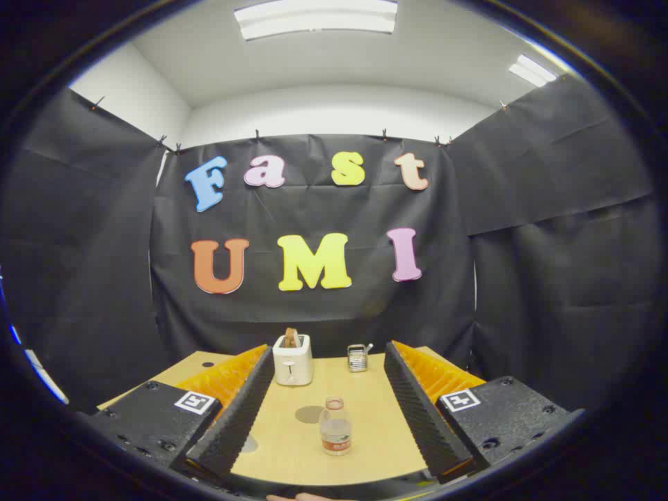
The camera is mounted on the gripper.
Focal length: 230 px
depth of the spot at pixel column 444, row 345 1061 millimetres
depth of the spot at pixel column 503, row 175 907 millimetres
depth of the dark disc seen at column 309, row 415 474 millimetres
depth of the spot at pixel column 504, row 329 880 millimetres
